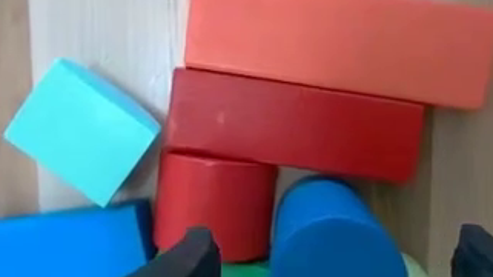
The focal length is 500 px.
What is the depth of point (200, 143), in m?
0.147
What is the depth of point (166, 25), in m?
0.159
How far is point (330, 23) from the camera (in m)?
0.143
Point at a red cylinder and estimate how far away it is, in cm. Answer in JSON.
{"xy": [215, 199], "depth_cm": 14.7}
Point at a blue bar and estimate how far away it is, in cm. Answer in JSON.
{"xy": [23, 254], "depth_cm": 15.4}
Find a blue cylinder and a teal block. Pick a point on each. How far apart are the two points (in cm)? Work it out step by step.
Blue cylinder: pixel (329, 262), depth ≈ 10.7 cm
Teal block: pixel (82, 130), depth ≈ 14.5 cm
Gap across the image ≈ 7.6 cm
Depth gap = 14.5 - 10.7 = 3.8 cm
Distance = √(gap across the image² + depth gap²) = √(7.6² + 3.8²) = 8.5 cm
